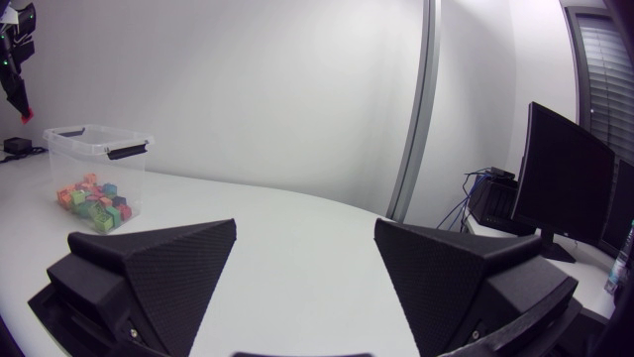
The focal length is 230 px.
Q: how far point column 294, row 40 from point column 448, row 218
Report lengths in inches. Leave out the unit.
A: 48
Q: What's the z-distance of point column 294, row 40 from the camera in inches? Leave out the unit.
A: 28
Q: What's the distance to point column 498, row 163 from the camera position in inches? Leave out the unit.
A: 48
